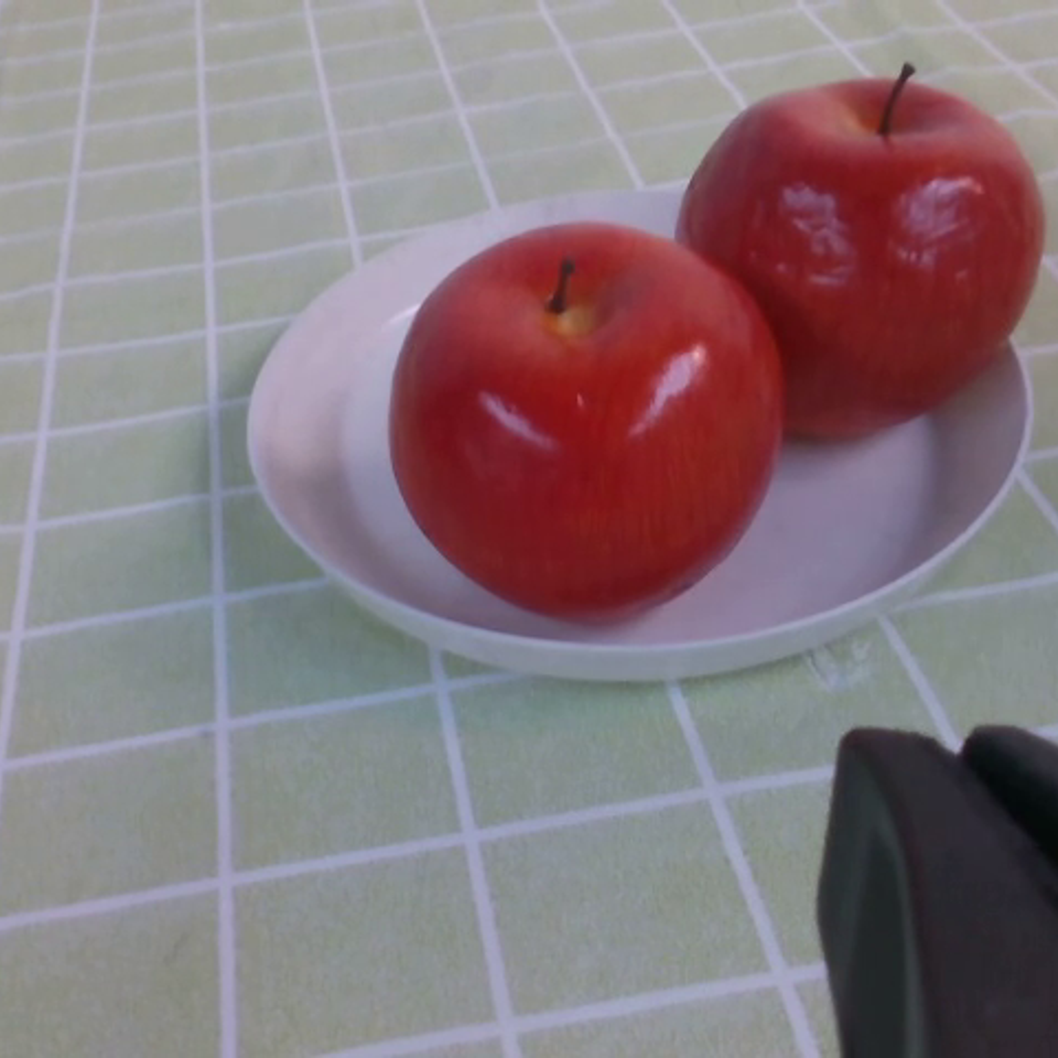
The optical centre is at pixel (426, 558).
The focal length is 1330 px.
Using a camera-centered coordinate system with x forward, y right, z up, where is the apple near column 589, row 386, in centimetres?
(24.5, 3.0, 3.2)
